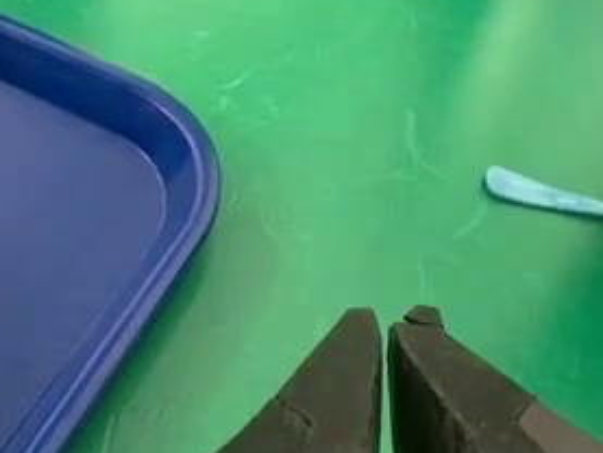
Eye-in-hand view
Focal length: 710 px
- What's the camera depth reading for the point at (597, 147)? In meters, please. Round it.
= 0.38
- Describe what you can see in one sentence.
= A dark gripper is over a scuffed green surface, with part of a blue tray on the left and the end of a pale, light-blue handle on the right.
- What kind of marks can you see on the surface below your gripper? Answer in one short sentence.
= It has pale scratches and scuff marks.
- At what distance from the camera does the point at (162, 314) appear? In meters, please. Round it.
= 0.27
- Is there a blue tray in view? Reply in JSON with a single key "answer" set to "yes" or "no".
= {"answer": "yes"}
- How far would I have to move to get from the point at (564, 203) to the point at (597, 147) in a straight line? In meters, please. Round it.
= 0.06
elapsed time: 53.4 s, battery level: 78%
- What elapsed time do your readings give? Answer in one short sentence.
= The elapsed time is 53.4 s.
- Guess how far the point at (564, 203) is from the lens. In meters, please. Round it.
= 0.35
